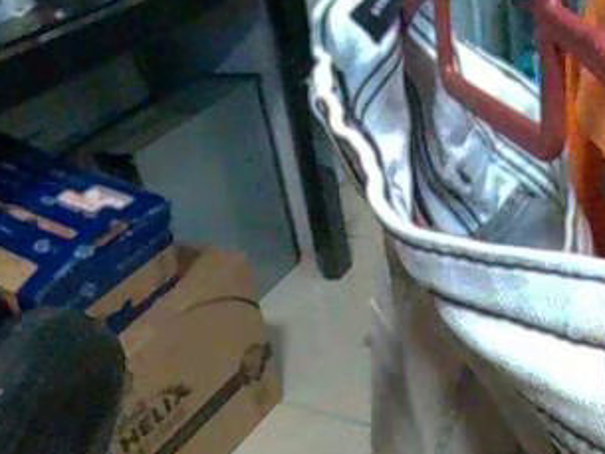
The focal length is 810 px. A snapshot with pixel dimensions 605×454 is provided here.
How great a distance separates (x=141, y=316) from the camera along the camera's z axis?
992 millimetres

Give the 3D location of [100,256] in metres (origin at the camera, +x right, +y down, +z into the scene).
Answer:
(-0.238, 0.037, 0.949)

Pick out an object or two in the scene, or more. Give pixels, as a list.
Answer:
- red hanger [548,18]
- white garment [506,395]

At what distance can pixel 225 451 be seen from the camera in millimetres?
1098

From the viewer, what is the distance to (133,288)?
1.003m

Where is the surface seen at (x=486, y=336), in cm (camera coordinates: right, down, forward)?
(2.8, 1.7, 12.2)

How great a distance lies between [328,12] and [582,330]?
141mm

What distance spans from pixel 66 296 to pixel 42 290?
0.035 metres

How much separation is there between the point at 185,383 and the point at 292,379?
0.815 ft

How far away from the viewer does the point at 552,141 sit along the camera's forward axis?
0.602ft

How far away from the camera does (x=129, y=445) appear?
978mm

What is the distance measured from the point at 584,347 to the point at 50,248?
891 mm

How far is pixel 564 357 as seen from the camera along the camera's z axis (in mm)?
109

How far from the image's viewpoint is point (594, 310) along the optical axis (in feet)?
0.338

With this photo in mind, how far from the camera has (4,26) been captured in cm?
100.0
